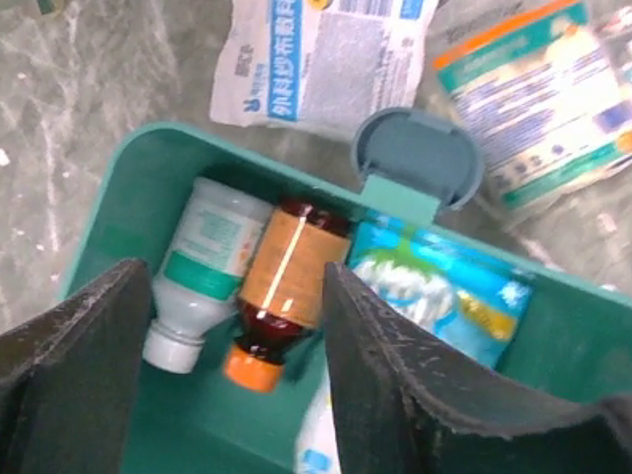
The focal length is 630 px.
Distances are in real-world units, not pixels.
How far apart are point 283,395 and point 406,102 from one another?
17.3 cm

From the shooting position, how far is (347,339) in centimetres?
11.3

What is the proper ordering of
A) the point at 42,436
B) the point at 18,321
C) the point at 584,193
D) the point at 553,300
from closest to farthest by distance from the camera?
1. the point at 42,436
2. the point at 553,300
3. the point at 584,193
4. the point at 18,321

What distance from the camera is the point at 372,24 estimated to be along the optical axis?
0.332 m

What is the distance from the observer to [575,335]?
0.955 feet

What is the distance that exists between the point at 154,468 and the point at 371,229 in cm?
16.1

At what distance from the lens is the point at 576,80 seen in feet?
1.045

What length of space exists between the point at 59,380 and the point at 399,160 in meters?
0.176

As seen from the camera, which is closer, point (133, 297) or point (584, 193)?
point (133, 297)

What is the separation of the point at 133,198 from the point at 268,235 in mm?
77

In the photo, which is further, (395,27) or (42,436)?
(395,27)

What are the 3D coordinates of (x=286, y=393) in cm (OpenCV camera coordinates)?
(-1.7, 8.6, 35.2)

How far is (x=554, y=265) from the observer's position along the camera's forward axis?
34.3 centimetres

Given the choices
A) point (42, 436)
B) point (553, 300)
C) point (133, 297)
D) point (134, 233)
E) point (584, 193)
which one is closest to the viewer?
point (42, 436)

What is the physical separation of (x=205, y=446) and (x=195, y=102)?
195 mm

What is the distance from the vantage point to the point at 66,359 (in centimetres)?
8.7

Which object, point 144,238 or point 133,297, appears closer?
point 133,297

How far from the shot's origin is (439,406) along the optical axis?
7.1 cm

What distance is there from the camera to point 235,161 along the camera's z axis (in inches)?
10.82

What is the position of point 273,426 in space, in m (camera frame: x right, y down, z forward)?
(-0.024, 0.105, 0.353)

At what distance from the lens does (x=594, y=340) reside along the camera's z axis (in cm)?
27.3

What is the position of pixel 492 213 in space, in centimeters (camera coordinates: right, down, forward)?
(9.4, -1.3, 34.5)

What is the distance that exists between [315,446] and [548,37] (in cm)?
23.2
